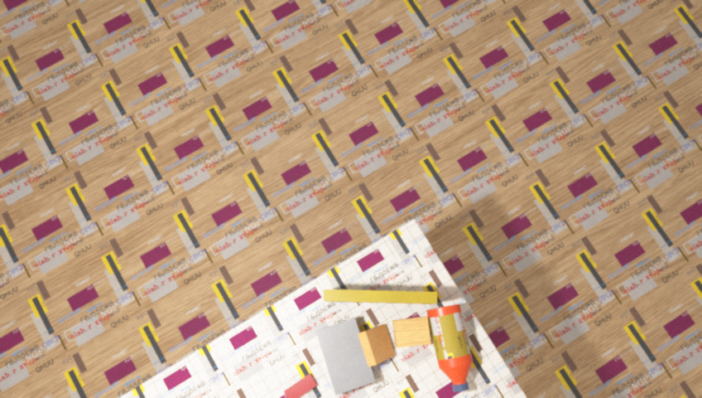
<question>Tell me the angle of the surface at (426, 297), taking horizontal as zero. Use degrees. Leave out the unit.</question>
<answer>0</answer>
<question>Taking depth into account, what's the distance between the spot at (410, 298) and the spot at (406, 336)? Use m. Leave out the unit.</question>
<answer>0.101</answer>
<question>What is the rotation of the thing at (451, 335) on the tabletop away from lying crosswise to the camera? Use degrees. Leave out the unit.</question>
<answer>79</answer>
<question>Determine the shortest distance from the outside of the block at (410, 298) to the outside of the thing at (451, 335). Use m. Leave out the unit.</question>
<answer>0.010</answer>
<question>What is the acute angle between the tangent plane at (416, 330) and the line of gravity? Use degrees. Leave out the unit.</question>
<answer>90</answer>
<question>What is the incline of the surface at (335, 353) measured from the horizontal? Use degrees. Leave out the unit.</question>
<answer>0</answer>
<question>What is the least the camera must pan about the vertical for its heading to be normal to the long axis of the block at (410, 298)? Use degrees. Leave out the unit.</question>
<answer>1</answer>
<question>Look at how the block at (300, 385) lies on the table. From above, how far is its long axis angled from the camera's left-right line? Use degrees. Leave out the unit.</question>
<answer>33</answer>
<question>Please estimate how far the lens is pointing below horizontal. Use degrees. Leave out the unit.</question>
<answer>79</answer>
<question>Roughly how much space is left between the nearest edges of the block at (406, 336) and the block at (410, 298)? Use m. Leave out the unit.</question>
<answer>0.025</answer>
